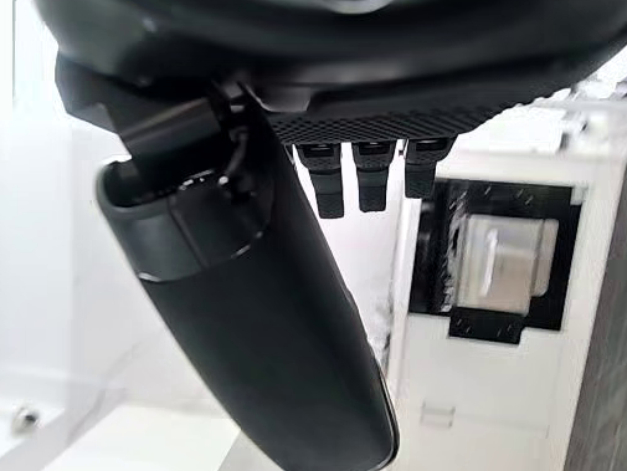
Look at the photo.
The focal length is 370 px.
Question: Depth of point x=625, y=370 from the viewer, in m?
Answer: Roughly 1.164m from the viewpoint.

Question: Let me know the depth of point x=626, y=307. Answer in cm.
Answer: The camera is 119.5cm from point x=626, y=307.

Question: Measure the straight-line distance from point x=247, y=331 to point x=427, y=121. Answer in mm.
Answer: I'd say 57mm.

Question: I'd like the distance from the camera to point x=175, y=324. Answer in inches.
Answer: The camera is 2.5in from point x=175, y=324.

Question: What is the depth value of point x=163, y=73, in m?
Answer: I'd estimate 0.052m.

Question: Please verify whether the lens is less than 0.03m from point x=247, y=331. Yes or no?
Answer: No.

